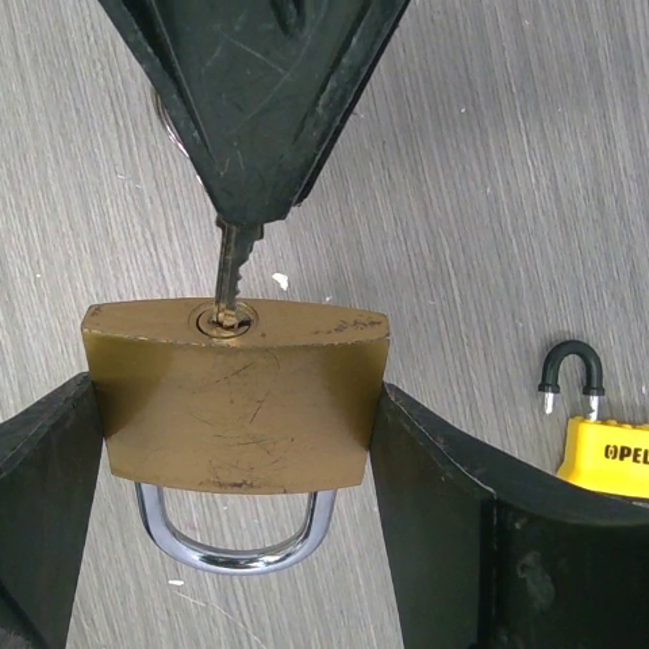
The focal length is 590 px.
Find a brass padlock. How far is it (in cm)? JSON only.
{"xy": [235, 411], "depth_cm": 13.2}
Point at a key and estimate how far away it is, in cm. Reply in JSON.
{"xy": [239, 235], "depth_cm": 11.2}
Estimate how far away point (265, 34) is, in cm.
8.2
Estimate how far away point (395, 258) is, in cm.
31.8
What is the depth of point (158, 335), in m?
0.124
